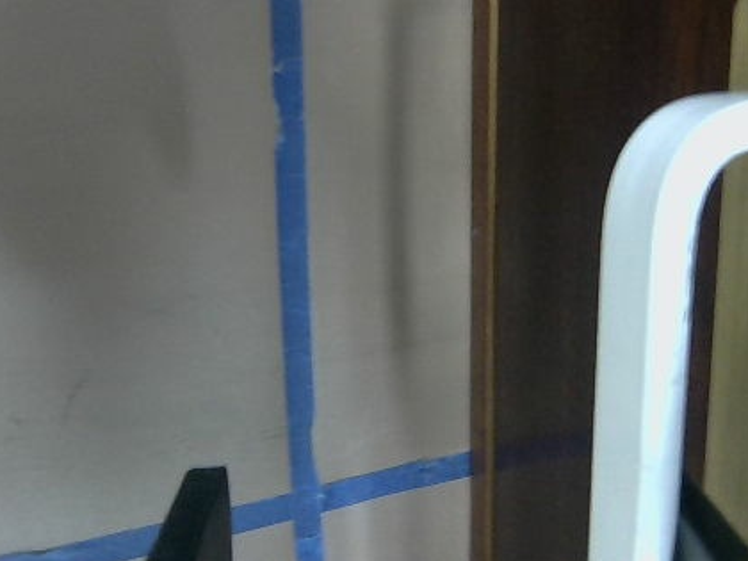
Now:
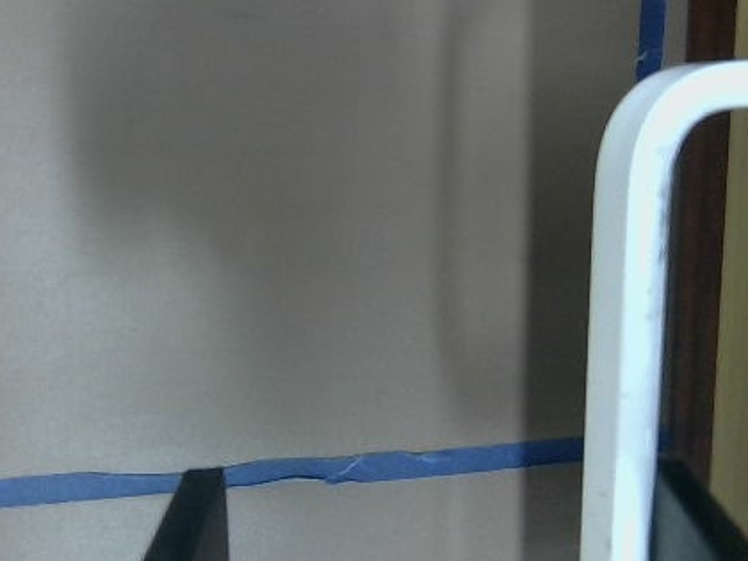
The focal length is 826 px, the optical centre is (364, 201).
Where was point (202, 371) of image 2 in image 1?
out of view
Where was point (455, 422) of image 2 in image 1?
[87, 507]
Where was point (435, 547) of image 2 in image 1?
out of view
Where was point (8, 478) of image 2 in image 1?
out of view
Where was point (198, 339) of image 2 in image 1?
out of view
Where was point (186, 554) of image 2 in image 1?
on the gripper
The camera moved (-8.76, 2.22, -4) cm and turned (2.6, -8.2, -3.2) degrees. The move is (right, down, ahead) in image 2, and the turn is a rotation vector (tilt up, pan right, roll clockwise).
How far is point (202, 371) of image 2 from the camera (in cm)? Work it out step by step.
Same point in image 1: out of view, so can't triangulate
Estimated depth ≈ 27.9 cm
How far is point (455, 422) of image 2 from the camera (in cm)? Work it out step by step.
Same point in image 1: (87, 507)
Lens distortion: small
Without the rotation = (87, 507) rotated by (-2.6, 8.2, 3.2) degrees = (193, 525)
Disparity in x = 193 - 455 = -262 px
Pixels from centre = 193 - 364 = -171 px
Depth = (focal length * move right - pixels from centre * move ahead) / disparity = (826 * (-8.76) - (-171) * (-4)) / (-262) = (-7235.76 - 684) / (-262) = -7919.76 / (-262) = 30.2 cm
